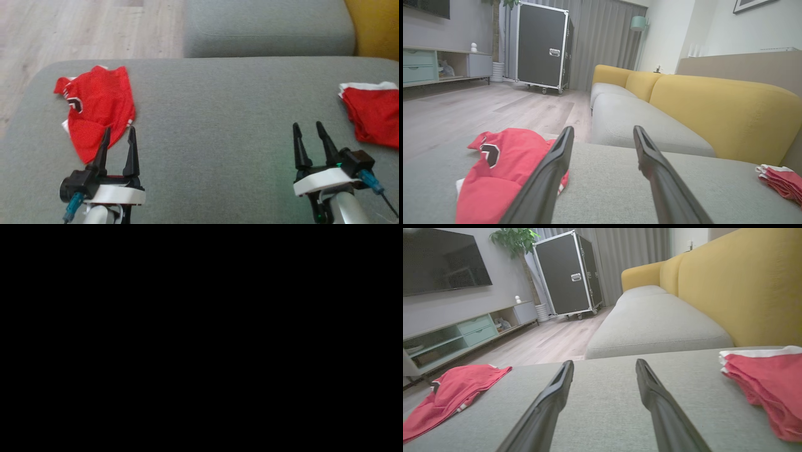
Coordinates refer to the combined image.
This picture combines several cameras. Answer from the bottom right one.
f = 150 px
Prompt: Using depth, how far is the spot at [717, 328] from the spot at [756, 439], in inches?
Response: 19.8 inches

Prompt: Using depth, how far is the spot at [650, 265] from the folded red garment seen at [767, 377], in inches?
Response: 105.0 inches

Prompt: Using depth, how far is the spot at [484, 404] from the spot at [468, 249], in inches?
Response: 111.6 inches

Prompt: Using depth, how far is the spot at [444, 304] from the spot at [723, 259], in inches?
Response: 107.5 inches

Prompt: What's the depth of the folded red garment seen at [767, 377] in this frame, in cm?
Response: 19.3 centimeters

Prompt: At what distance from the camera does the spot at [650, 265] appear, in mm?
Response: 2401 millimeters

